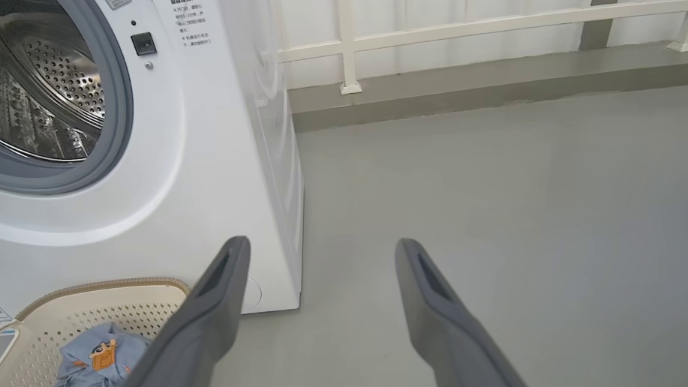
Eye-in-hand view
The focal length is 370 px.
Relative to the camera, the cream basket seen at 10,375 sits at a depth of 45.6 centimetres.
Relative to the camera, the spot at pixel 265,352 sits at a depth of 56.1 centimetres.
Relative to the camera, the light blue clothes seen at 89,367 sits at a depth of 46.9 centimetres.
Relative to the camera, the white railing seen at 507,19 sits at a depth of 114.3 centimetres.
